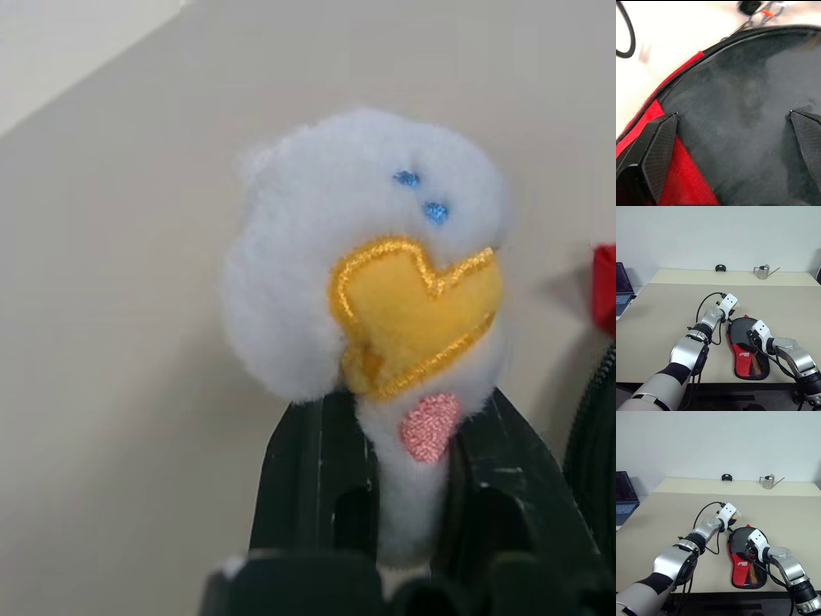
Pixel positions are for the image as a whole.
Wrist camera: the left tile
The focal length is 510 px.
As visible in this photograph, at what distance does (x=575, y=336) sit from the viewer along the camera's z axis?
0.470 ft

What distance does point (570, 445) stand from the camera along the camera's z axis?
0.407 ft

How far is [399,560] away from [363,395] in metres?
0.026

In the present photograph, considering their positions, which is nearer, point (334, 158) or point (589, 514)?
point (334, 158)

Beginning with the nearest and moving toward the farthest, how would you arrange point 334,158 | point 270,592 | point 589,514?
point 270,592, point 334,158, point 589,514

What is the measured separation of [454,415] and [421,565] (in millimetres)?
24

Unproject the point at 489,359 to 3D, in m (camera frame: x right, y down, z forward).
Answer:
(0.025, 0.007, 0.068)

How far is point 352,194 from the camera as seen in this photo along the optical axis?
0.226 ft

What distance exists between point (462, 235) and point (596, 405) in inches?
3.28

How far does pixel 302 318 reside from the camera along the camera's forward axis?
7.0cm

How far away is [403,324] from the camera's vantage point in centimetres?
6.5

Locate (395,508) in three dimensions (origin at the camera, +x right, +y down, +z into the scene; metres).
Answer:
(0.012, 0.027, 0.067)

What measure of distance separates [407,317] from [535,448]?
2.4 cm

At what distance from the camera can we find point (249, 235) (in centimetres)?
7.3

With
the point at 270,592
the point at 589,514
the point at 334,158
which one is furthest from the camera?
the point at 589,514

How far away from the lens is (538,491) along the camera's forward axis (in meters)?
0.059

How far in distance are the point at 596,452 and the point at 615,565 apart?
0.082 feet

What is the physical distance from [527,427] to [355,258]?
34 millimetres

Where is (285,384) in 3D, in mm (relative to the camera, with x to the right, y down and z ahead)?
(-3, 11, 73)

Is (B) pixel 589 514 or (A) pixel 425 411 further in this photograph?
(B) pixel 589 514

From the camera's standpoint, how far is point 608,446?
0.118 metres

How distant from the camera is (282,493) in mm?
61
